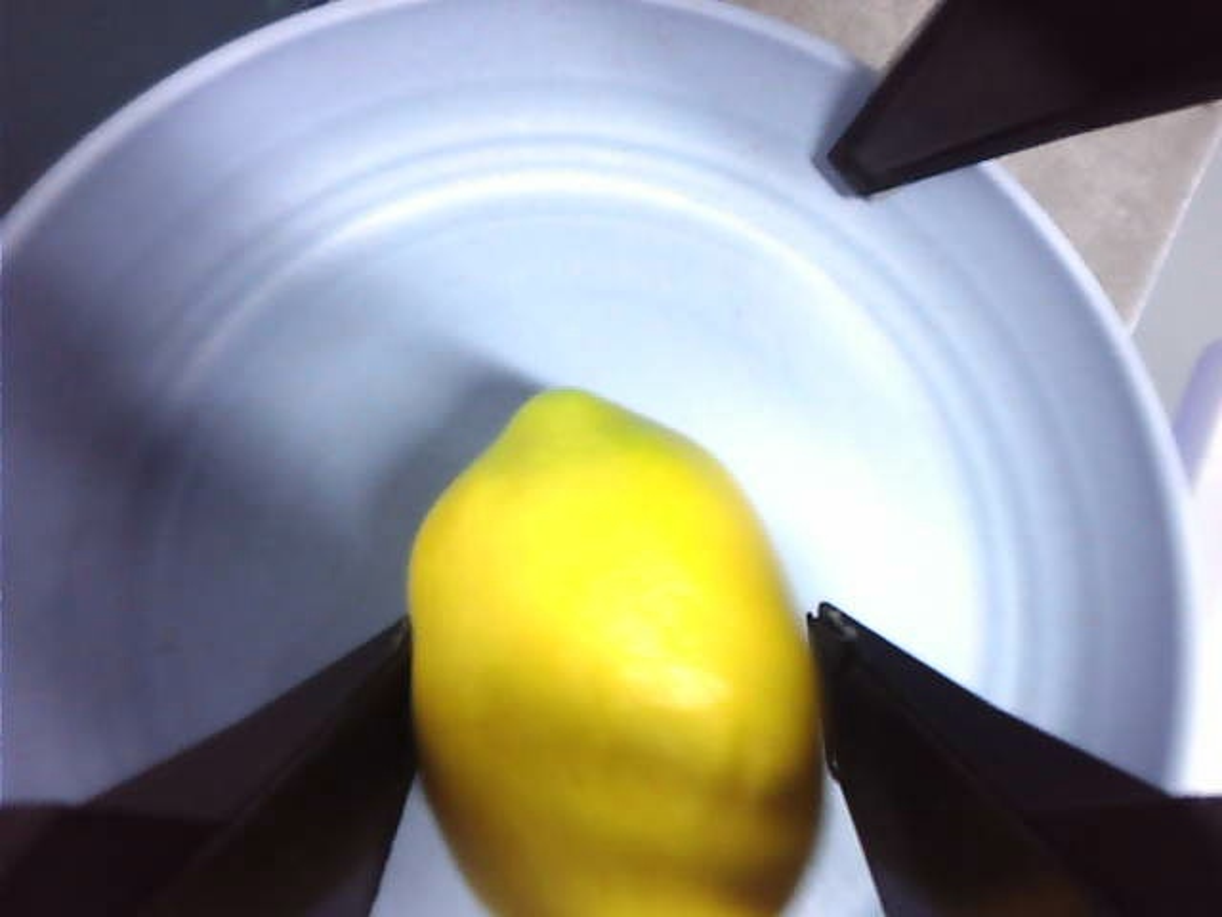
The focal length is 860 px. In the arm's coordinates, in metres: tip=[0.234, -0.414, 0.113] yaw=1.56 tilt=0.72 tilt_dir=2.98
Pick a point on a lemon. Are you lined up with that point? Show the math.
Lemon: at (611, 660)
Spot straight below the gripper: (625, 635)
Offset right in the image ≈ -0.006 m
Offset up in the image ≈ -0.007 m
Image right, in the arm's axes = (cos(yaw), sin(yaw)) = (cos(1.56), sin(1.56)) = (0.011, 1.000)
Image up, in the arm's axes = (-sin(yaw), cos(yaw)) = (-1.000, 0.011)
Move = offset right × image right + offset up × image up = -0.006 × (0.011, 1.000) + (-0.007) × (-1.000, 0.011) = (0.007, -0.006) m
New position = tip + move = (0.234, -0.414) + (0.007, -0.006) = (0.241, -0.420) m
Length of the move = √(0.007² + (-0.006)²) = 0.009 m
Lined up (within 0.02 m)? 0.009 < 0.02, so yes
